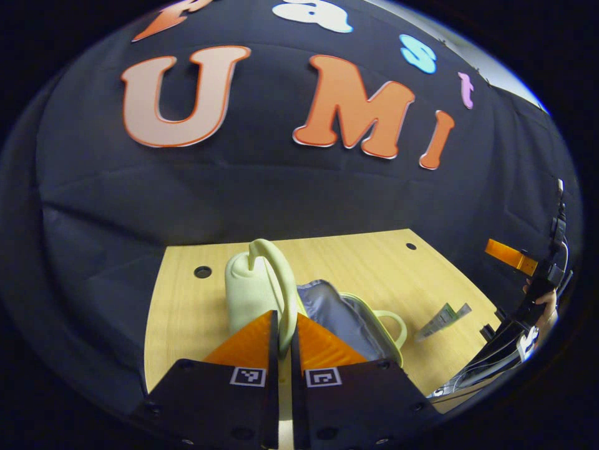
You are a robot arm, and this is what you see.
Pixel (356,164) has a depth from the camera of 59cm.
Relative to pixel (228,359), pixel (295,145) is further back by 42cm.
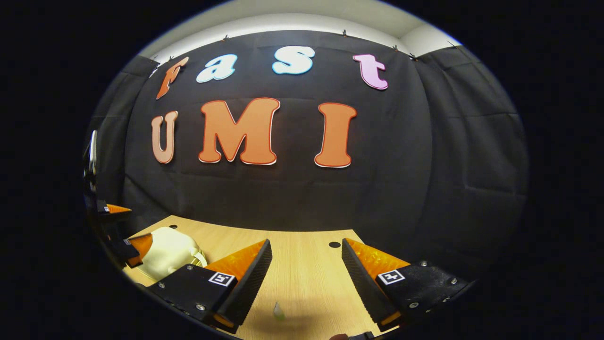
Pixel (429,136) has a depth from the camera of 51cm.
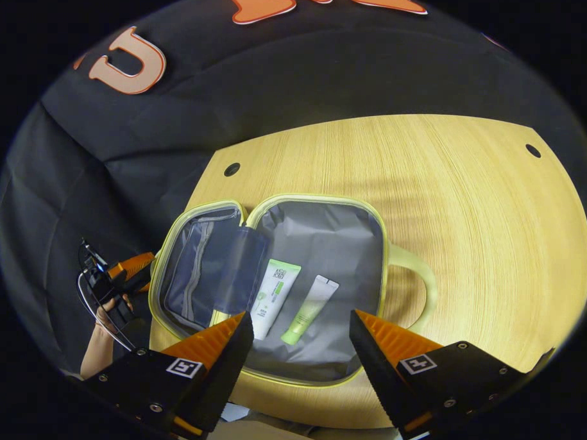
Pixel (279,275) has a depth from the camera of 32cm.
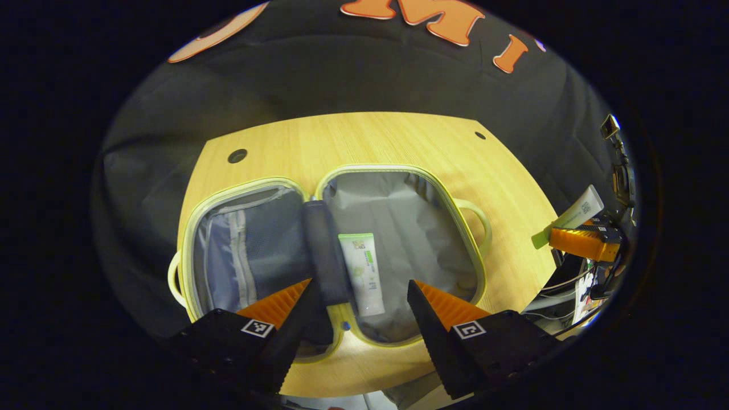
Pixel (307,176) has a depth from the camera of 36cm.
